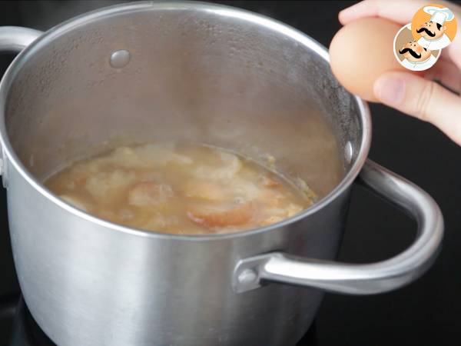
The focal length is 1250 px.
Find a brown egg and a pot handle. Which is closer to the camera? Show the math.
Brown egg: at (363, 54), depth ≈ 69.9 cm
Pot handle: at (357, 272), depth ≈ 61.7 cm
Comparison: 61.7 < 69.9
Answer: pot handle
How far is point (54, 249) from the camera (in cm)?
64.5
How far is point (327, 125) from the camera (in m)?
0.79
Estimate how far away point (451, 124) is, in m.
0.69
